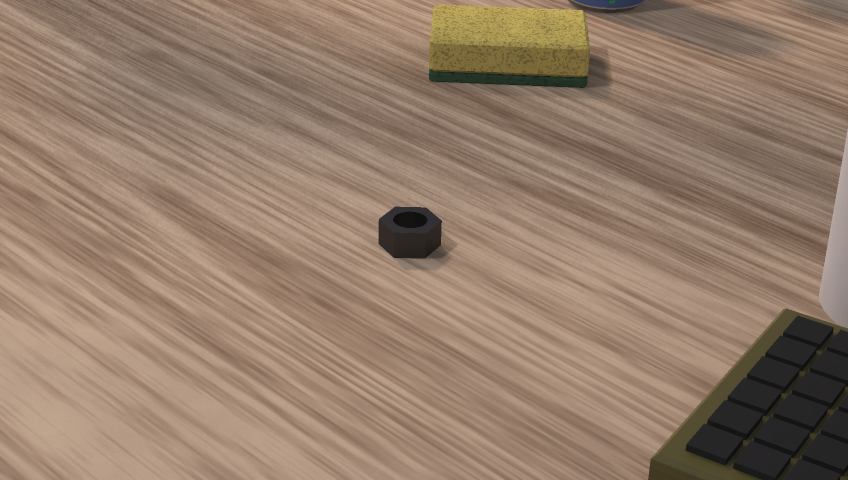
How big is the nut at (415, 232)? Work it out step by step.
Real span ≈ 2.9 cm
Endpoints: (379, 231), (440, 233)
Span in the image = √((440 - 379)² + (233 - 231)²) = 61 px
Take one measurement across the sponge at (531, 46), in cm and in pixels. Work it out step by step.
Real span ≈ 9.1 cm
Endpoints: (430, 42), (589, 49)
Span in the image = √((589 - 430)² + (49 - 42)²) = 159 px
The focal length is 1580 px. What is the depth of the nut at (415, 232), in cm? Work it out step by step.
Distance from the camera = focal length × real span / span in the image = 1580 × 2.9 / 61 = 75.1 cm
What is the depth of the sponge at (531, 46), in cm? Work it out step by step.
Distance from the camera = focal length × real span / span in the image = 1580 × 9.1 / 159 = 90.4 cm
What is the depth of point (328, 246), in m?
0.74
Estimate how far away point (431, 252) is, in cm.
73.9
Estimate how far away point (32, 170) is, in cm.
80.3
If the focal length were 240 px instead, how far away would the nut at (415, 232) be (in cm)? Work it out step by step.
Distance from the camera = focal length × real span / span in the image = 240 × 2.9 / 61 = 11.4 cm
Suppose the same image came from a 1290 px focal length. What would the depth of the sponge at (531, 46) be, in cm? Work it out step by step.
Distance from the camera = focal length × real span / span in the image = 1290 × 9.1 / 159 = 73.8 cm
